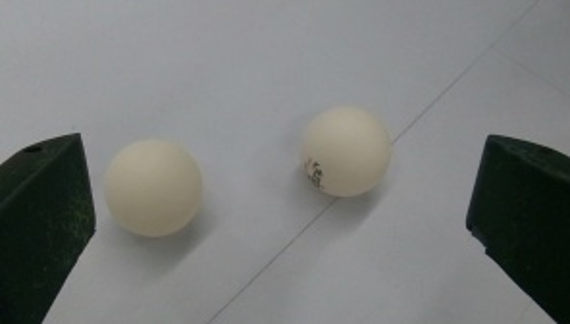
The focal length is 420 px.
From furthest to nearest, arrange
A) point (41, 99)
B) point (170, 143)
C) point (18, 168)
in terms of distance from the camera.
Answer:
point (41, 99)
point (170, 143)
point (18, 168)

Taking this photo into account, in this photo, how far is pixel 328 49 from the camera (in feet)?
0.834

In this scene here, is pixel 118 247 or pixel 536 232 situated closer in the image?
pixel 536 232

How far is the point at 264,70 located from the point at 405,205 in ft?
0.347

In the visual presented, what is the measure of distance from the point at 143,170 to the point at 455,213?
0.146m

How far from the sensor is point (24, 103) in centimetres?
20.6

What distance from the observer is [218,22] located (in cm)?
25.5

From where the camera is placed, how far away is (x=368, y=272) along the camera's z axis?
0.183m

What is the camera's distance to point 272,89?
0.760 feet

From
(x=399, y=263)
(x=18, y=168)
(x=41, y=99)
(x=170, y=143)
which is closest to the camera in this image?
(x=18, y=168)

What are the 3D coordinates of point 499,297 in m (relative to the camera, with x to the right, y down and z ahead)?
(0.094, 0.060, 0.186)

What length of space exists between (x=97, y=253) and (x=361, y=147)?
119 millimetres

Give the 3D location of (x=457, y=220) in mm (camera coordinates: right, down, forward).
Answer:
(82, 28, 204)

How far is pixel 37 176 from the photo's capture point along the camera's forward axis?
0.231ft

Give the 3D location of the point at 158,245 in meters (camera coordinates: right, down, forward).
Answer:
(-0.055, 0.036, 0.176)

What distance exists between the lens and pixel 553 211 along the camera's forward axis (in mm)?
77

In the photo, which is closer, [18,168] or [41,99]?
[18,168]

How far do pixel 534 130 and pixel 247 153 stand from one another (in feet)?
0.526

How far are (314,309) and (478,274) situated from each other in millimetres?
78

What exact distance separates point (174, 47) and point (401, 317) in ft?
0.603

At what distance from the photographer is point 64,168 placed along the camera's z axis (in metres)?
0.079

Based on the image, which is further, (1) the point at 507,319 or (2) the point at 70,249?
(1) the point at 507,319

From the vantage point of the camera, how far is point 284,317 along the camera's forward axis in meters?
0.167
